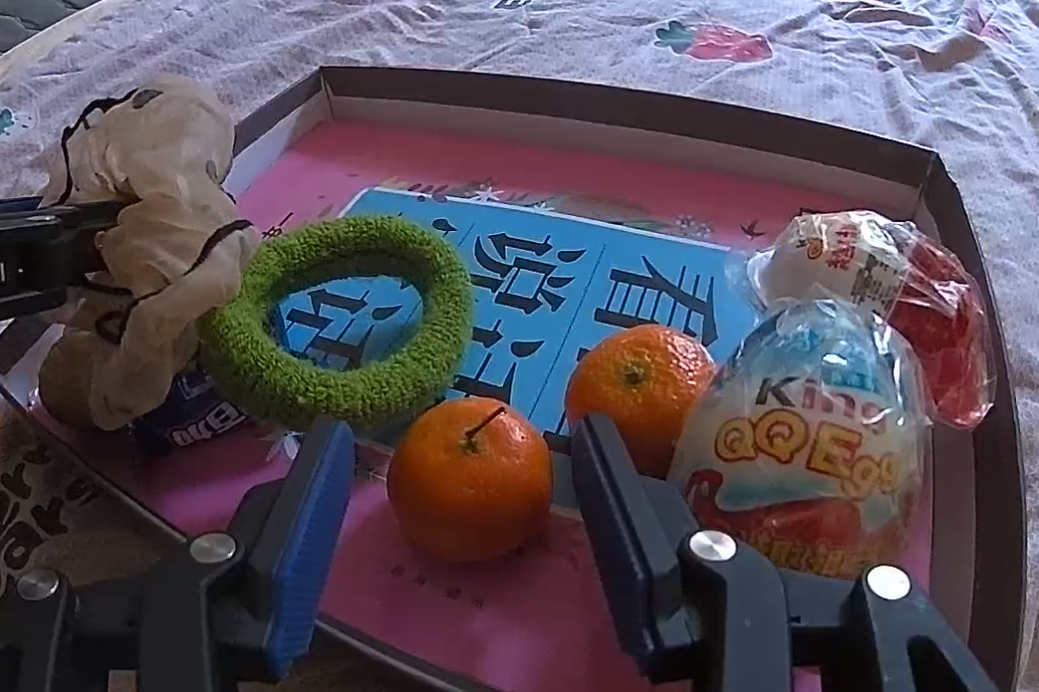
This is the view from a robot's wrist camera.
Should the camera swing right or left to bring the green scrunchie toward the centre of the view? Left.
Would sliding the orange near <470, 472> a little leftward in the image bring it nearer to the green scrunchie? Yes.
